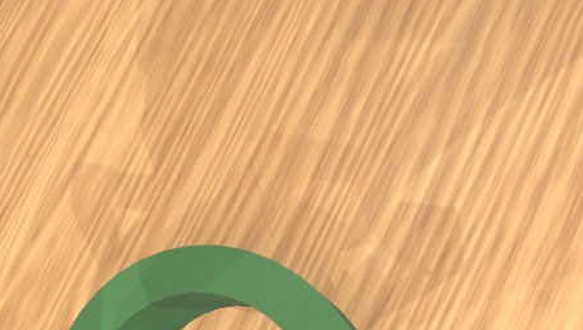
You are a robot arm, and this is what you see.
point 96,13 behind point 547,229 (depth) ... 8 cm
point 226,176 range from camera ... 21 cm
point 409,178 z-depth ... 20 cm
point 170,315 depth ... 17 cm
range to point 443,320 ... 18 cm
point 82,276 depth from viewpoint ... 21 cm
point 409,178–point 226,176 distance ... 7 cm
